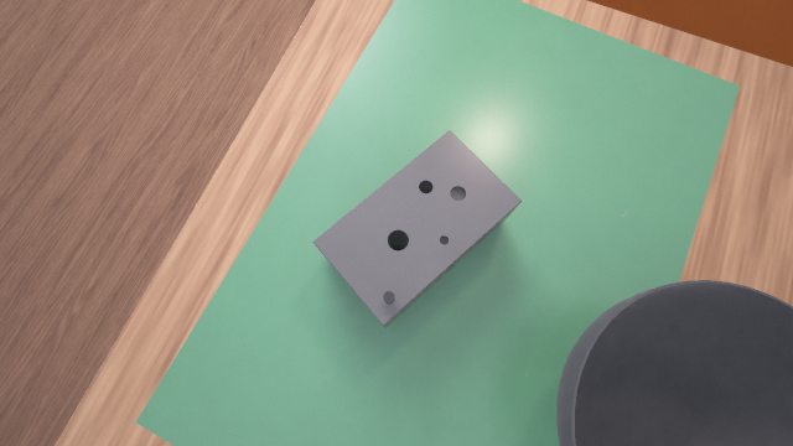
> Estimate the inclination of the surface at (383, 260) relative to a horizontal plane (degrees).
0
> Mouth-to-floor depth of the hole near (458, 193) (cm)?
0.4
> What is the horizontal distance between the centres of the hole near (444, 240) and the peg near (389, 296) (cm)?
4.5
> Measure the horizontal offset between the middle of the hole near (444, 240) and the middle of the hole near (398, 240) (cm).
2.6
